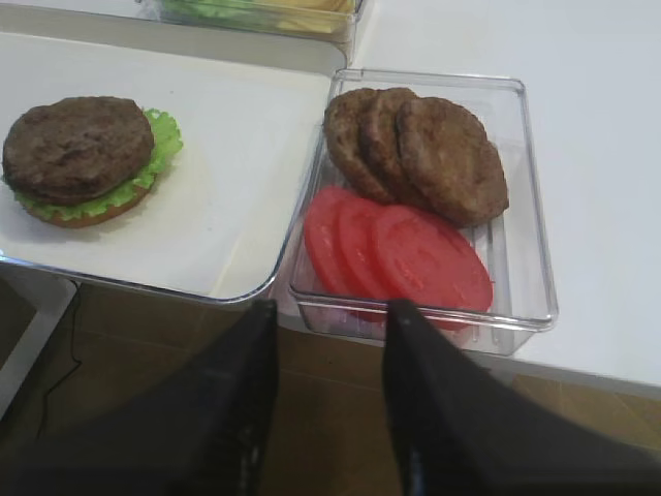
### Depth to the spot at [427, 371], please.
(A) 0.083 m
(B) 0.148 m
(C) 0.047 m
(A)

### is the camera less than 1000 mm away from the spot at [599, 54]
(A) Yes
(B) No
(A)

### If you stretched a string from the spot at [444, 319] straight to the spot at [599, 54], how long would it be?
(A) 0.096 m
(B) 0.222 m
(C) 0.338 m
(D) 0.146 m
(C)

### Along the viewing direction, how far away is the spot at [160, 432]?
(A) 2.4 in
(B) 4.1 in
(A)

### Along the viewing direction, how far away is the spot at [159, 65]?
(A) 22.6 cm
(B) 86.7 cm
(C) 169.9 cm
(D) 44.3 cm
(D)

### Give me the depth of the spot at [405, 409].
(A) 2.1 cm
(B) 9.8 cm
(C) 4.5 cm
(B)

